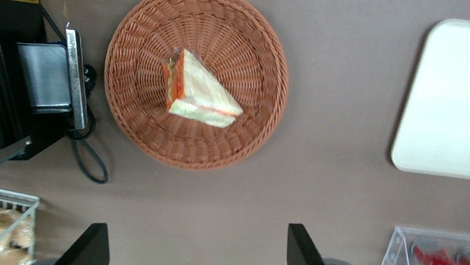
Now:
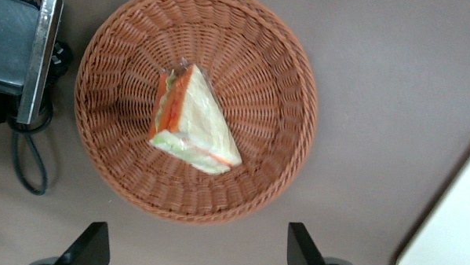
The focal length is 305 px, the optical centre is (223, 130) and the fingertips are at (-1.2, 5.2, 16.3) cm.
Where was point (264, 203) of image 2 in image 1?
[268, 135]
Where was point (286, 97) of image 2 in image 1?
[260, 51]
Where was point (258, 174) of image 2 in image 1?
[258, 116]
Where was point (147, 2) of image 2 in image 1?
[136, 15]
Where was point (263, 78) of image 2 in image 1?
[238, 42]
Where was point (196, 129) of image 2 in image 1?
[198, 93]
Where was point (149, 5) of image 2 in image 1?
[138, 17]
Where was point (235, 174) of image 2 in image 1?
[242, 122]
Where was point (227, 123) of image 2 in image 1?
[222, 84]
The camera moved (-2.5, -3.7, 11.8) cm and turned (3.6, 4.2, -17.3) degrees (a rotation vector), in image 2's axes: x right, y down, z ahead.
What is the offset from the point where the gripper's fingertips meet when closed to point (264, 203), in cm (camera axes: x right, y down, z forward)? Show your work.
Match in image 1: (268, 135)
Lens distortion: small
Without the rotation = (268, 135) rotated by (-3.6, -4.2, 17.3) degrees = (239, 164)
Shift in y = 164 - 203 = -39 px
Pixels from centre = 164 - 130 = 34 px
Depth = (focal length · move down - pixels from centre · move ahead) / shift = (305 · (-3.7) - 34 · 11.8) / (-39) = (-1128.5 - 401.2) / (-39) = -1529.7 / (-39) = 39.2 cm
Right of the camera = (x - centre x) · depth / focal length = (264 - 223) · 39.2 / 305 = 5.3 cm
Down from the camera = (y - centre y) · depth / focal length = (203 - 130) · 39.2 / 305 = 9.4 cm
From the fingertips = (right, down, depth) - fingertips = (5.3, 9.4, 39.2) - (-1.2, 5.2, 16.3) = (6.5, 4.2, 22.9) cm
Between the fingers? no
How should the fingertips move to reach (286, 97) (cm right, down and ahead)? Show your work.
Match in image 1: (260, 51)
Lens distortion: small
Without the rotation = (260, 51) rotated by (-3.6, -4.2, 17.3) degrees = (256, 82)
Shift in x = 256 - 286 = -30 px
Pixels from centre = 256 - 223 = 33 px
Depth = (focal length · move right - pixels from centre · move ahead) / shift = (305 · (-2.5) - 33 · 11.8) / (-30) = (-762.5 - 389.4) / (-30) = -1151.9 / (-30) = 38.4 cm
Right of the camera = (x - centre x) · depth / focal length = (286 - 223) · 38.4 / 305 = 7.9 cm
Down from the camera = (y - centre y) · depth / focal length = (97 - 130) · 38.4 / 305 = -4.2 cm
From the fingertips = (right, down, depth) - fingertips = (7.9, -4.2, 38.4) - (-1.2, 5.2, 16.3) = (9.1, -9.4, 22.1) cm
Between the fingers? no
